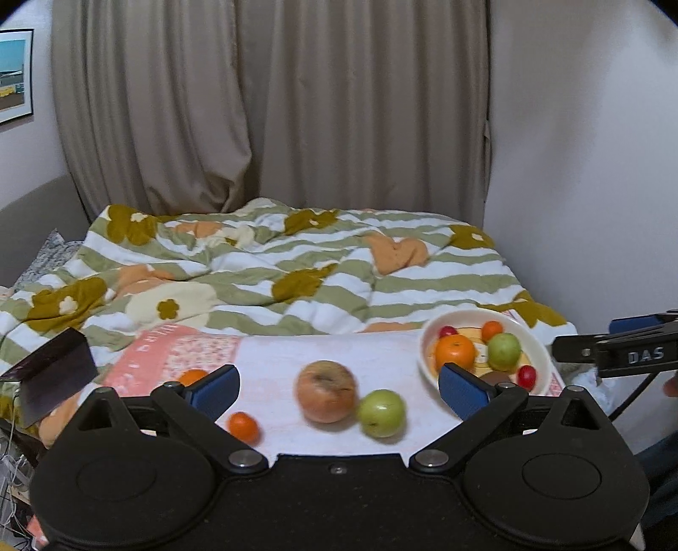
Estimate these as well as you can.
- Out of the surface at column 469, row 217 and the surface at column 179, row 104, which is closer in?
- the surface at column 179, row 104
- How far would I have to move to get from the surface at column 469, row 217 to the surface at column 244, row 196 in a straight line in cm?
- 110.5 centimeters
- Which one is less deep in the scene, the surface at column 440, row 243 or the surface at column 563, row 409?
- the surface at column 563, row 409
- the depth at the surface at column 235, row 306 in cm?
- 82.5 centimeters
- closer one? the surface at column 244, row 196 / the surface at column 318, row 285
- the surface at column 318, row 285
